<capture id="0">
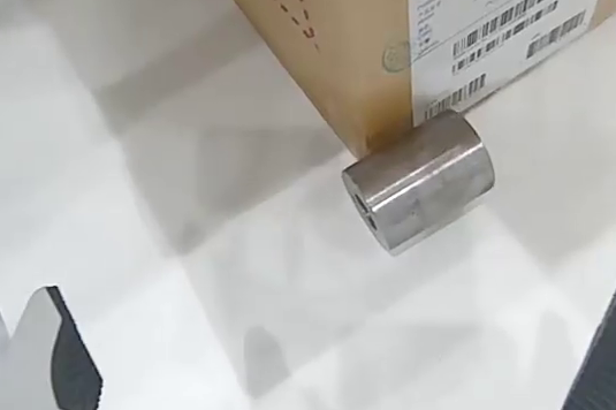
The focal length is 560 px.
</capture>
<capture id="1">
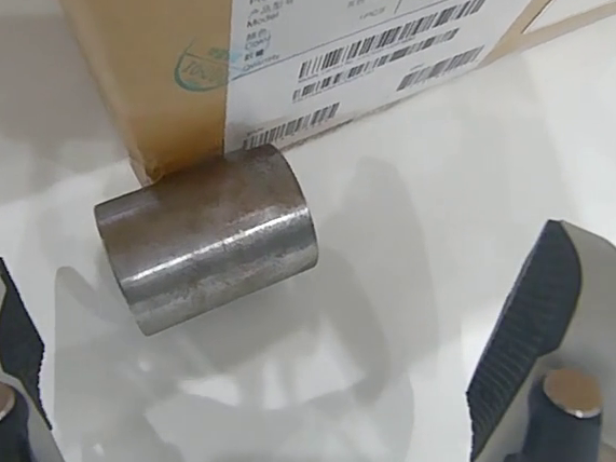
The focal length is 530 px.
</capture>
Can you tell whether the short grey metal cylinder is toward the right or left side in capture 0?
Right.
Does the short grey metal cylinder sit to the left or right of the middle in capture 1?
Left.
